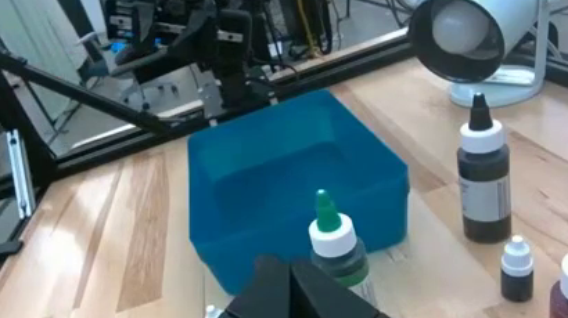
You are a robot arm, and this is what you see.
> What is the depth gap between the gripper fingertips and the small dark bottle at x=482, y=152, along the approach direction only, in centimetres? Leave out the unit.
20.8
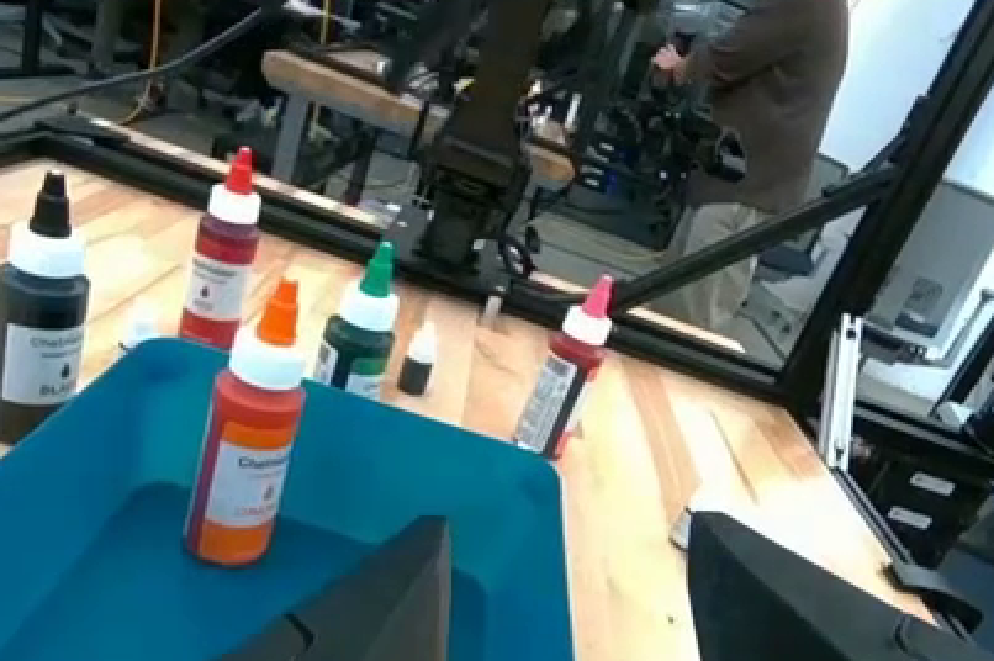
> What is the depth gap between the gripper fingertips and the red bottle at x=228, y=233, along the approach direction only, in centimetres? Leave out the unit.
35.4
